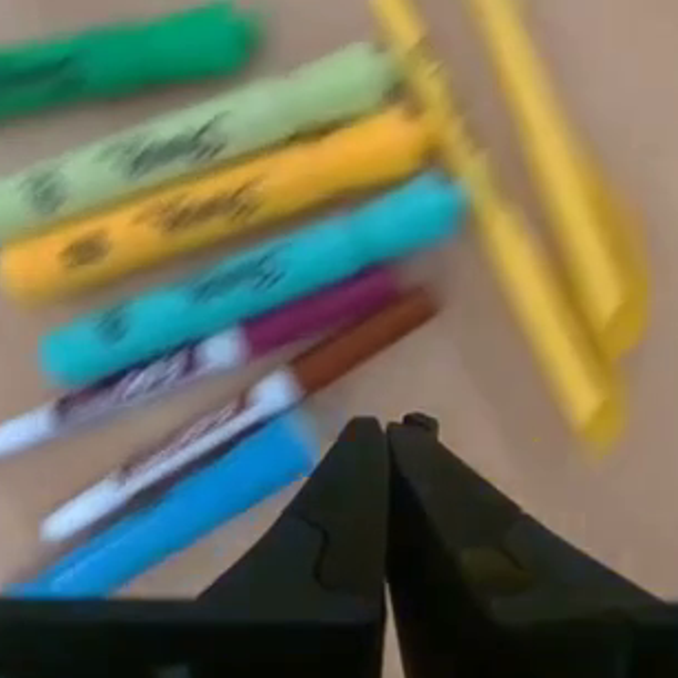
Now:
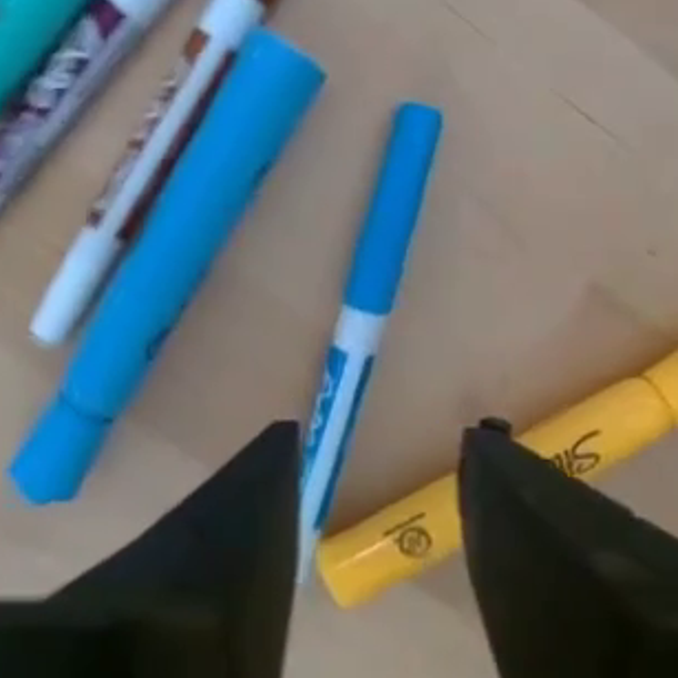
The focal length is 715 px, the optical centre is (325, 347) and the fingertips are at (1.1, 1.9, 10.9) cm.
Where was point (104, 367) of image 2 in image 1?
[82, 582]
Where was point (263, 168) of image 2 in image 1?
[252, 504]
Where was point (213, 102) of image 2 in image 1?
[236, 445]
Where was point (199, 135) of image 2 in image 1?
[219, 462]
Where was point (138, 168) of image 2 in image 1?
[167, 462]
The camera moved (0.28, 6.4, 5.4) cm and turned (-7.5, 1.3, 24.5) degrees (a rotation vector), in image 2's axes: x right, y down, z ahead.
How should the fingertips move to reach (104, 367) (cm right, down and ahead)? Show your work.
Same point in image 1: (82, 582)
Lens distortion: small
Without the rotation = (82, 582) rotated by (7.5, -1.3, -24.5) degrees = (171, 565)
Parallax in y = 565 − 367 = 198 px
Pixels from centre = 565 − 347 = 218 px
Depth = (focal length × move down − pixels from centre × move ahead) / parallax = (715 × 6.4 − 218 × 5.4) / 198 = (4576 − 1177.2) / 198 = 3398.8 / 198 = 17.2 cm
Right of the camera = (x − centre x) × depth / focal length = (104 − 325) × 17.2 / 715 = -5.3 cm
Down from the camera = (y − centre y) × depth / focal length = (367 − 347) × 17.2 / 715 = 0.5 cm
From the fingertips = (right, down, depth) − fingertips = (-5.3, 0.5, 17.2) − (1.1, 1.9, 10.9) = (-6.4, -1.4, 6.3) cm
Would the fingertips close on that exact spot? no
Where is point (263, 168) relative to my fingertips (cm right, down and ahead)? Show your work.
Same point in image 1: (252, 504)
Lens distortion: small
Without the rotation = (252, 504) rotated by (7.5, -1.3, -24.5) degrees = (289, 430)
Parallax in y = 430 − 168 = 262 px
Pixels from centre = 430 − 347 = 83 px
Depth = (focal length × move down − pixels from centre × move ahead) / parallax = (715 × 6.4 − 83 × 5.4) / 262 = (4576 − 448.2) / 262 = 4127.8 / 262 = 15.8 cm
Right of the camera = (x − centre x) × depth / focal length = (263 − 325) × 15.8 / 715 = -1.4 cm
Down from the camera = (y − centre y) × depth / focal length = (168 − 347) × 15.8 / 715 = -4.0 cm
From the fingertips = (right, down, depth) − fingertips = (-1.4, -4.0, 15.8) − (1.1, 1.9, 10.9) = (-2.5, -5.9, 4.9) cm
Would the fingertips close on that exact spot? no
